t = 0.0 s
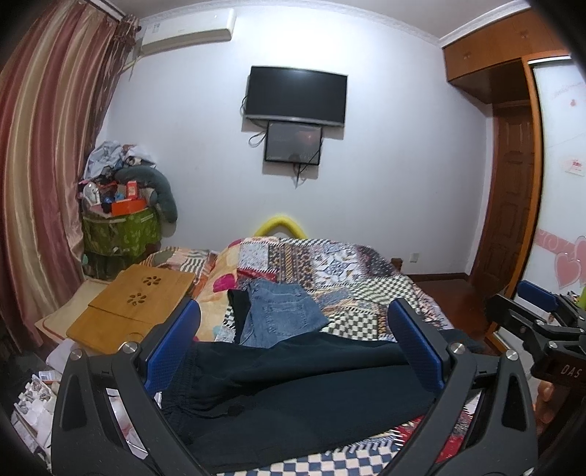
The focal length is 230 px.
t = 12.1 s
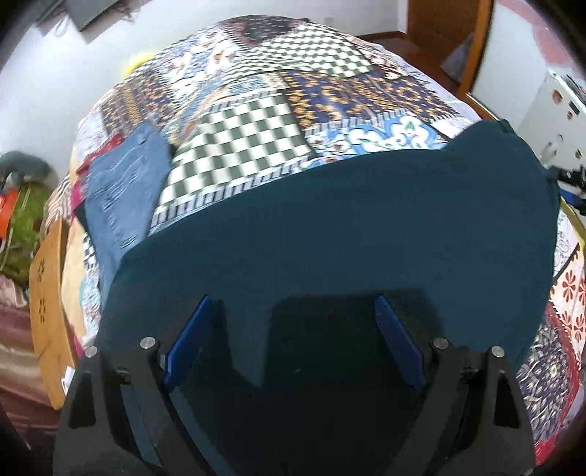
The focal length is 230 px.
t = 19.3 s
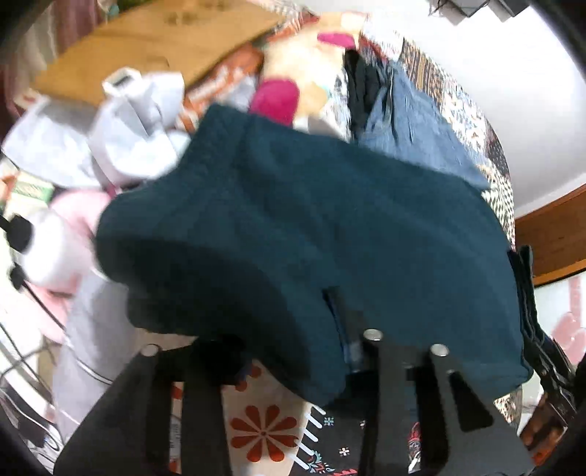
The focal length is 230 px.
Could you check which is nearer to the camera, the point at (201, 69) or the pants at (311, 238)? the pants at (311, 238)
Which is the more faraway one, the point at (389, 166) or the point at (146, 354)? the point at (389, 166)
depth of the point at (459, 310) 0.128 metres
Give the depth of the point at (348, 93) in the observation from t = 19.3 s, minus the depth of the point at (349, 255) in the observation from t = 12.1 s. 0.196 metres
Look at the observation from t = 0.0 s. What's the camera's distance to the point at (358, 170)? 1.663 metres
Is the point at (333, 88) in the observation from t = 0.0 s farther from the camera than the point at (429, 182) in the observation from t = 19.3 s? yes
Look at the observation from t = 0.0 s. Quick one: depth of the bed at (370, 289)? 0.749 metres
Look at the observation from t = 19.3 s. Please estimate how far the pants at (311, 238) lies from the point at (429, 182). 0.151 metres
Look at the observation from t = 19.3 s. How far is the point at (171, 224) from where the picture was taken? 0.103 metres
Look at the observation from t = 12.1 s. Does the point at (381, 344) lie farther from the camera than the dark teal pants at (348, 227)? no
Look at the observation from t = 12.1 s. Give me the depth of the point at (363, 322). 0.104 metres
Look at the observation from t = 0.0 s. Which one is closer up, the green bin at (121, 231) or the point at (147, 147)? the green bin at (121, 231)
